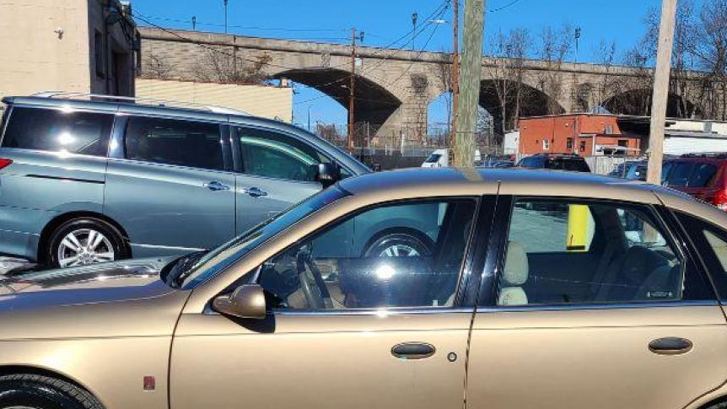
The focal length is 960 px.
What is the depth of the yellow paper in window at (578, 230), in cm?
418.0
